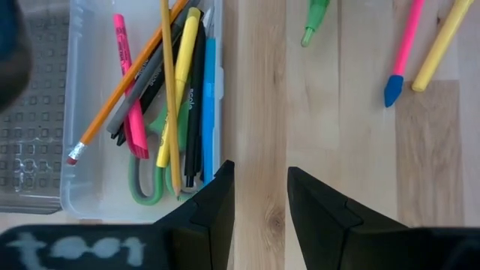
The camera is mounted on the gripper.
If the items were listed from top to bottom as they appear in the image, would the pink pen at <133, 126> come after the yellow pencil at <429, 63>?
Yes.
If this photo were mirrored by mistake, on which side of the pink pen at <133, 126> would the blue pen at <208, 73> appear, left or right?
Left.
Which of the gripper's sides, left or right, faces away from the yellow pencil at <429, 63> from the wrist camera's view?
Left.
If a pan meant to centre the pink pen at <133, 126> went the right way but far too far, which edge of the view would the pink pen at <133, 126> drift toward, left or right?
Right.
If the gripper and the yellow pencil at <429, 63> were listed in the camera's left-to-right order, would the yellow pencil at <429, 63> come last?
Yes.
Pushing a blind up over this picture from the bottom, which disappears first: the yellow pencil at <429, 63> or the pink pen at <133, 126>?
The pink pen.
